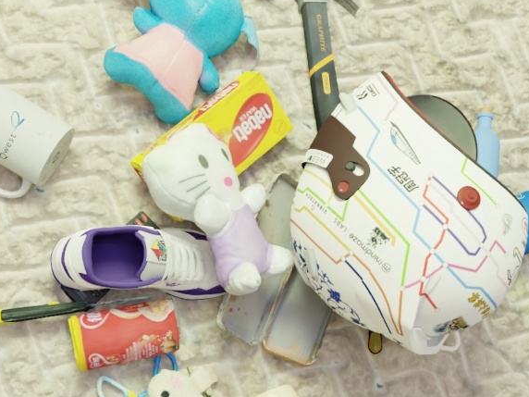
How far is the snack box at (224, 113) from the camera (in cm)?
107.5
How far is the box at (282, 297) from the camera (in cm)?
107.9
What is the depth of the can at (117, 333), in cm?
101.5
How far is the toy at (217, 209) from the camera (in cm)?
99.1
